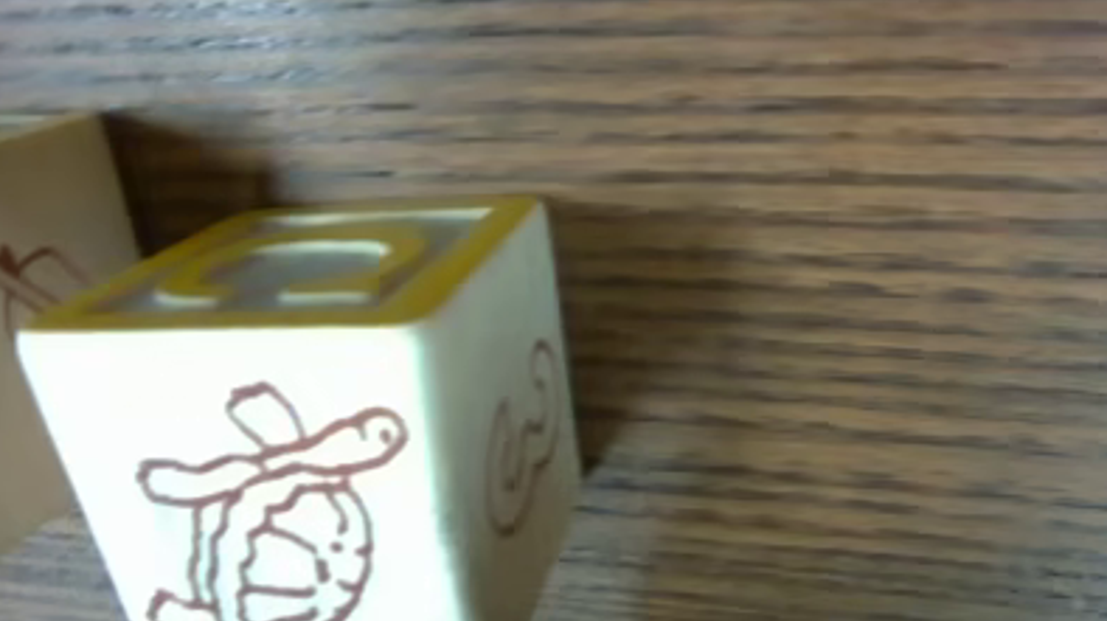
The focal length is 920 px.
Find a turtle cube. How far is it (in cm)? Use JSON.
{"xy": [302, 383], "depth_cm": 5.7}
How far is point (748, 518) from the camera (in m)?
0.09
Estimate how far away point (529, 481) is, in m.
0.07
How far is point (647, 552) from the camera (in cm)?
9.4
